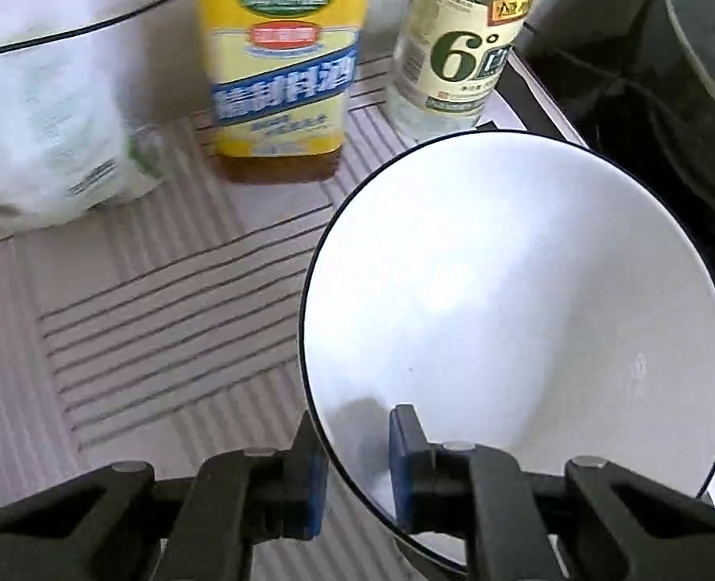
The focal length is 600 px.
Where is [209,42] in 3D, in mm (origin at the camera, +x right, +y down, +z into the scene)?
(-66, -111, 247)

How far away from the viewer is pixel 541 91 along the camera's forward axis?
0.420m

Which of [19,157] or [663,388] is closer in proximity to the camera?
[663,388]

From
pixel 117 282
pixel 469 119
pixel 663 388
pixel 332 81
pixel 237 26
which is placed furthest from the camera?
pixel 469 119

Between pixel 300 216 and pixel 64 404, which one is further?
pixel 300 216

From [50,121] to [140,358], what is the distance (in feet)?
0.438

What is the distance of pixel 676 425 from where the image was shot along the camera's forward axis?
149mm

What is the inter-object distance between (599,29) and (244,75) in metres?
0.405

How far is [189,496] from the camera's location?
84mm

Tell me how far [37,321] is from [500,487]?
300 millimetres

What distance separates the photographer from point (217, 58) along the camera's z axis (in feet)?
0.833

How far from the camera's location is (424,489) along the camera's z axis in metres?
0.095

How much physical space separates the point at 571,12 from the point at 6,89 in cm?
45.3

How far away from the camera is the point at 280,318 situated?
32.6 centimetres

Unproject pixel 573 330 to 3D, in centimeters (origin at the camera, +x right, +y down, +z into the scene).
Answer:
(6.7, 1.2, 17.8)

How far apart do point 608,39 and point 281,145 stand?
0.398m

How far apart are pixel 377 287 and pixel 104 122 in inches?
7.69

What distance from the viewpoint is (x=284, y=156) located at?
0.327m

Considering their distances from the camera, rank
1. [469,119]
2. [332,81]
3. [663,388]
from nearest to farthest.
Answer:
[663,388]
[332,81]
[469,119]

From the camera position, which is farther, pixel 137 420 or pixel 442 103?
pixel 442 103

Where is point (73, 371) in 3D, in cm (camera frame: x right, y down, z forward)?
(-15.5, 4.4, 30.0)

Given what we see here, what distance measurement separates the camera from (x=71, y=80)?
24.7 centimetres

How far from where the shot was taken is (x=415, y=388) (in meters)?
0.170
